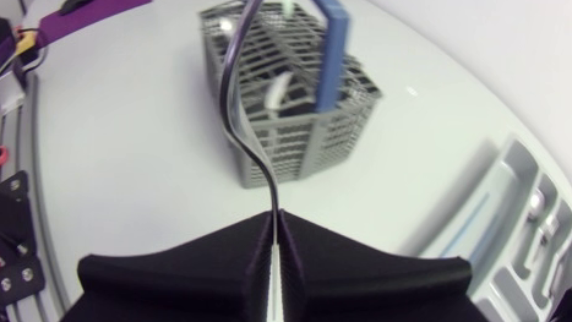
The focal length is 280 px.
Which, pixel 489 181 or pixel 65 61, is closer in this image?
pixel 489 181

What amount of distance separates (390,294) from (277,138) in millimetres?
214

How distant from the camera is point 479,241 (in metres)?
0.310

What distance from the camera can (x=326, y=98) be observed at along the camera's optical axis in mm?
224

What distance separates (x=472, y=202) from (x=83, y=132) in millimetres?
541

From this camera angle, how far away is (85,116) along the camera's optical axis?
1.141ft

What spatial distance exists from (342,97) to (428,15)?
57.5 cm

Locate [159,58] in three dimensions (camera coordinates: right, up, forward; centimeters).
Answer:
(-22.9, 18.4, 44.3)

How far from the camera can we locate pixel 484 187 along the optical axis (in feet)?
0.992

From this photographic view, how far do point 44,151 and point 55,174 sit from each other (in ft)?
0.192

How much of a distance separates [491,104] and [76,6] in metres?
1.132

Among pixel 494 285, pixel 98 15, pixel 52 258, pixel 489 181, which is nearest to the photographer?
pixel 52 258

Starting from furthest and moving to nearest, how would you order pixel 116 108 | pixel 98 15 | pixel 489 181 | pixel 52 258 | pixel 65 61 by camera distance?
pixel 98 15
pixel 65 61
pixel 116 108
pixel 489 181
pixel 52 258

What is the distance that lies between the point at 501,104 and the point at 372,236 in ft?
1.707

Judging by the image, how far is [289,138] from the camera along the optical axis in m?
0.254

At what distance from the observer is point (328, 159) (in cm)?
32.7

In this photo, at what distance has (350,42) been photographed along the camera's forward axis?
1.794ft

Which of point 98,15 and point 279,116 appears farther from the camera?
point 98,15

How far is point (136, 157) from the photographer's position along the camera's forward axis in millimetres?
324

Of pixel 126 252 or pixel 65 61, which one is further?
pixel 65 61

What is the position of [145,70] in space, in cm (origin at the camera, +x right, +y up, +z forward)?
(-24.4, 15.5, 42.0)

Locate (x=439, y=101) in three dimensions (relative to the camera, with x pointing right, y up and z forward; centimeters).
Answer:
(29.9, 11.2, 47.5)

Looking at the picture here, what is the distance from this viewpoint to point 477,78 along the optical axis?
1.838 feet
